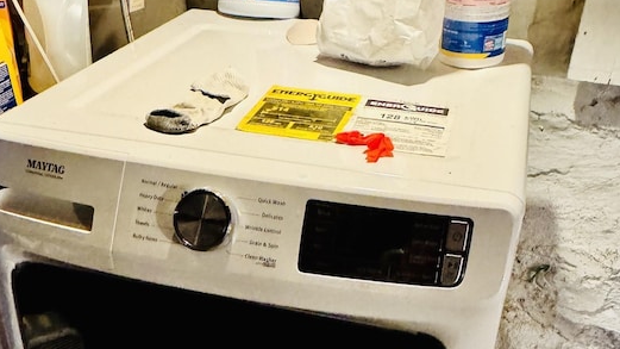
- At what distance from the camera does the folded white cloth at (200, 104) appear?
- 1.35 m
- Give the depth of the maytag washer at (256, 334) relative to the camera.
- 1.27 m
